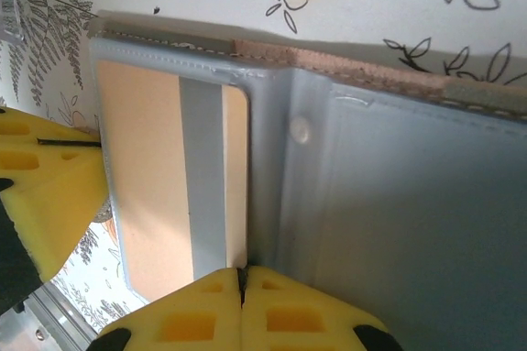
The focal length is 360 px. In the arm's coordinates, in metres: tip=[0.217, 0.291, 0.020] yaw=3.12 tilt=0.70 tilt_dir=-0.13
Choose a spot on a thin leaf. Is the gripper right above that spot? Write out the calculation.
Thin leaf: pixel (501, 58)
Going straight down, the gripper lands at: (262, 267)
Gap right in the picture: about 0.043 m
Gap up in the picture: about 0.060 m
Picture right, in the arm's axes = (cos(yaw), sin(yaw)) = (cos(3.12), sin(3.12)) = (-1.000, 0.022)
Picture up, in the arm's axes = (-sin(yaw), cos(yaw)) = (-0.022, -1.000)
Move = gap right * picture right + gap up * picture up = 0.043 * (-1.000, 0.022) + 0.060 * (-0.022, -1.000) = (-0.044, -0.059) m
New position = tip + move = (0.217, 0.291) + (-0.044, -0.059) = (0.173, 0.232) m
Length of the move = sqrt((-0.044)^2 + (-0.059)^2) = 0.074 m
Lined up (within 0.02 m)? 0.074 >= 0.02, so no
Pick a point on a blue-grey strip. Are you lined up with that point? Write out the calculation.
Blue-grey strip: pixel (202, 113)
Going straight down, the gripper lands at: (262, 267)
Gap right in the picture: about -0.009 m
Gap up in the picture: about 0.046 m
Picture right, in the arm's axes = (cos(yaw), sin(yaw)) = (cos(3.12), sin(3.12)) = (-1.000, 0.022)
Picture up, in the arm's axes = (-sin(yaw), cos(yaw)) = (-0.022, -1.000)
Move = gap right * picture right + gap up * picture up = -0.009 * (-1.000, 0.022) + 0.046 * (-0.022, -1.000) = (0.008, -0.046) m
New position = tip + move = (0.217, 0.291) + (0.008, -0.046) = (0.225, 0.245) m
Length of the move = sqrt(0.008^2 + (-0.046)^2) = 0.047 m
Lined up (within 0.02 m)? 0.047 >= 0.02, so no
